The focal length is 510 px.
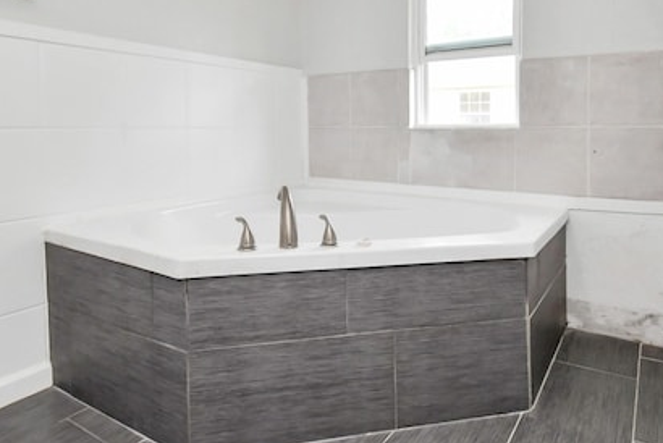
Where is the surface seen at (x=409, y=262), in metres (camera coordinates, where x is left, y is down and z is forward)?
(-0.24, 0.12, 1.60)

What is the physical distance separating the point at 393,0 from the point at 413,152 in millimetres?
881

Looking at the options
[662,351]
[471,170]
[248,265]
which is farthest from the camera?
[471,170]

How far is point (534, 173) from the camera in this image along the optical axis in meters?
2.49

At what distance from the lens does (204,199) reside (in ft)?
8.65

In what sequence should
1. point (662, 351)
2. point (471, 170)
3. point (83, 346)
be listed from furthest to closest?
point (471, 170) → point (662, 351) → point (83, 346)

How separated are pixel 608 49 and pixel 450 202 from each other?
102 cm

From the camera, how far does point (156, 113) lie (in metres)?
2.34

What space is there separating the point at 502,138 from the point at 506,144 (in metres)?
0.04

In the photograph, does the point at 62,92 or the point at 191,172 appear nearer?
the point at 62,92

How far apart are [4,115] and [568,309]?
8.30ft

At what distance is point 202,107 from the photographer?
101 inches

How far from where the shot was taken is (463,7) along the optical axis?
8.75 ft

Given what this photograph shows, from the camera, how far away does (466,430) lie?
1658mm

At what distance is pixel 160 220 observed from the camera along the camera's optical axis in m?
2.30

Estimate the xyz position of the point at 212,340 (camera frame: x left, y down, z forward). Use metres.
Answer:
(0.35, 0.34, 1.52)

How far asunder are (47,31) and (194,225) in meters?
1.02

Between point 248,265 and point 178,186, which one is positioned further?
point 178,186

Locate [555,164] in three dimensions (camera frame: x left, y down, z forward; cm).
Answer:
(-108, -28, 243)

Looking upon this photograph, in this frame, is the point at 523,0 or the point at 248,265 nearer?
the point at 248,265

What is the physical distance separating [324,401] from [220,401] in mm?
309

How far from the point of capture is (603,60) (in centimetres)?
226

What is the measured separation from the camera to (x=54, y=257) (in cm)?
194
